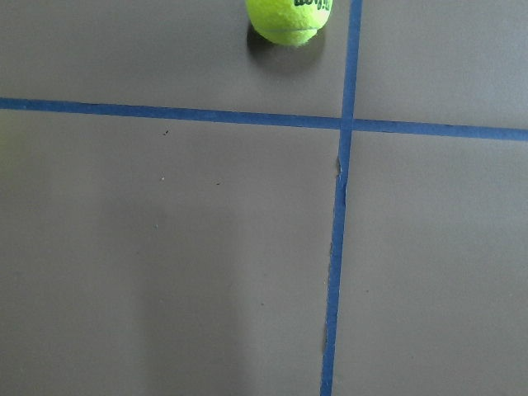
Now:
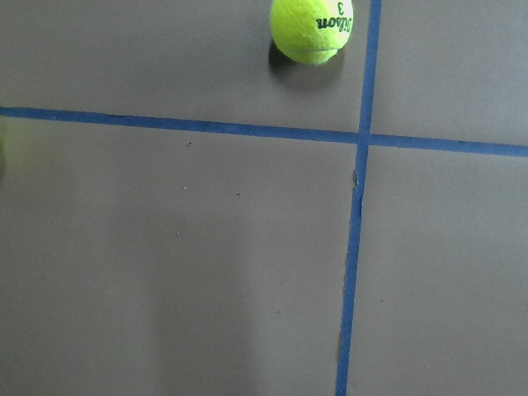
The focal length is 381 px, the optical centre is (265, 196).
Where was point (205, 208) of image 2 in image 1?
[183, 199]
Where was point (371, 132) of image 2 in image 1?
[354, 117]
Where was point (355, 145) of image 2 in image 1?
[338, 131]
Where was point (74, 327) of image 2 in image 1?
[52, 323]
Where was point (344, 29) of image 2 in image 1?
[323, 7]
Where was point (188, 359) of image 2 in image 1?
[170, 354]
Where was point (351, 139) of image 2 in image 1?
[334, 125]
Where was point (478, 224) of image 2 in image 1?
[466, 211]
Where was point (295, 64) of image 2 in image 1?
[274, 46]
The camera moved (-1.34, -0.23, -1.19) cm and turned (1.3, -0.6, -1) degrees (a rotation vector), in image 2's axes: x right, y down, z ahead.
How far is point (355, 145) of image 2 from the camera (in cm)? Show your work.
Match in image 1: (338, 131)
Lens distortion: small
Without the rotation = (338, 131) rotated by (-1.3, 0.6, 1) degrees = (343, 141)
Shift in x = 343 - 355 = -12 px
Pixels from centre = 343 - 265 = 78 px
Depth = (focal length * move right - pixels from centre * move ahead) / shift = (381 * (-1.34) - 78 * (-1.19)) / (-12) = (-510.54 - (-92.82)) / (-12) = -417.72 / (-12) = 34.8 cm
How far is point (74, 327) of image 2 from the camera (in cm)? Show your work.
Match in image 1: (52, 323)
Lens distortion: small
Without the rotation = (52, 323) rotated by (-1.3, 0.6, 1) degrees = (53, 328)
Shift in x = 53 - 74 = -21 px
Pixels from centre = 53 - 265 = -212 px
Depth = (focal length * move right - pixels from centre * move ahead) / shift = (381 * (-1.34) - (-212) * (-1.19)) / (-21) = (-510.54 - 252.28) / (-21) = -762.82 / (-21) = 36.3 cm
